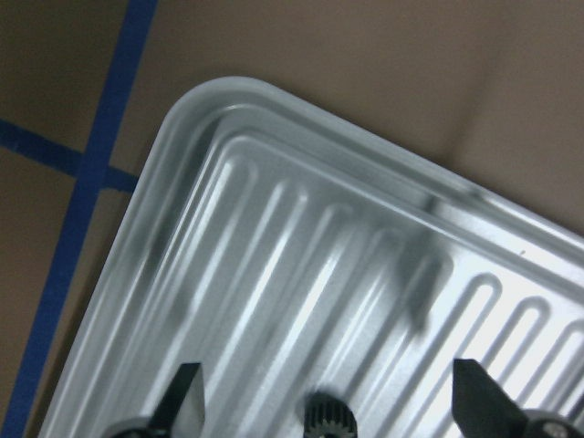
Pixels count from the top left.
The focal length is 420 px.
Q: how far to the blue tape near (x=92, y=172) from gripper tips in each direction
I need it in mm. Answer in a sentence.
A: Head 89 mm to the left, 75 mm up and 9 mm forward.
